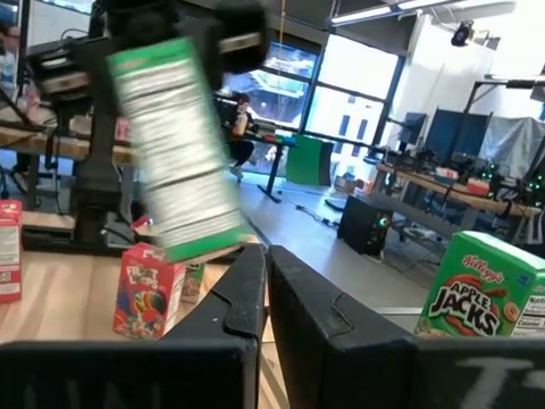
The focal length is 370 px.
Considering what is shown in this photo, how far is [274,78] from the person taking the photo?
5129 millimetres

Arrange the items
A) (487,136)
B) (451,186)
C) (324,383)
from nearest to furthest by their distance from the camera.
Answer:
(324,383), (451,186), (487,136)

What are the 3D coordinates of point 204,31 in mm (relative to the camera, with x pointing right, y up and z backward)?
(-48, 123, -259)

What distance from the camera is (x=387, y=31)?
5244mm

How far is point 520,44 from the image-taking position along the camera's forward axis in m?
4.623

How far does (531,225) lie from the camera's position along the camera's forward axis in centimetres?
356.3

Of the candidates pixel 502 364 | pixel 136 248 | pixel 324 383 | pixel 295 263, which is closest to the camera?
pixel 502 364

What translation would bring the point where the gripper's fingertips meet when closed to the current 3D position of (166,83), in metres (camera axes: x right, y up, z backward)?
(-0.056, 0.082, -0.082)

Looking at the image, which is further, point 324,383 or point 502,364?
point 324,383

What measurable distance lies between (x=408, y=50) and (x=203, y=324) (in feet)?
19.610

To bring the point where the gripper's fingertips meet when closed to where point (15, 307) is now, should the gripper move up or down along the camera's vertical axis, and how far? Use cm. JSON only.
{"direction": "down", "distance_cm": 12.2}

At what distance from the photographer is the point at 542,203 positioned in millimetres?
3493

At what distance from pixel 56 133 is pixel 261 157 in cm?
384.9

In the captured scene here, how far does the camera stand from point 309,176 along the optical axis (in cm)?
526.4

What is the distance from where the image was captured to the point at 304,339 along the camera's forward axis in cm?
7.0

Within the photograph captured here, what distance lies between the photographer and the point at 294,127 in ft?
17.546

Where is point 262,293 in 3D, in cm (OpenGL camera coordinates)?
(-0.2, -1.9, -7.9)

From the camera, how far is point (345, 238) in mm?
3916

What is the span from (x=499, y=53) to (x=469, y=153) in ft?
5.679

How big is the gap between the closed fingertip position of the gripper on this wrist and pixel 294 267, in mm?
21

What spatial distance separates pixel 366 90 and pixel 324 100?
616mm

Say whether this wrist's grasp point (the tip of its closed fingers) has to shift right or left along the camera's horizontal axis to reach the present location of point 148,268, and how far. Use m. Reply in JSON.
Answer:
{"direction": "left", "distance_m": 0.155}

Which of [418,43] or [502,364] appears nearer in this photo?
[502,364]

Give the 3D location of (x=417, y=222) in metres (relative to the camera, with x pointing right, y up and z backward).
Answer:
(1.373, -0.168, -3.696)

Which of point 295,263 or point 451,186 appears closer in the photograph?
point 295,263

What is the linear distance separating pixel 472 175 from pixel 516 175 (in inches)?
16.44

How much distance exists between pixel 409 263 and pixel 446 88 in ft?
8.550
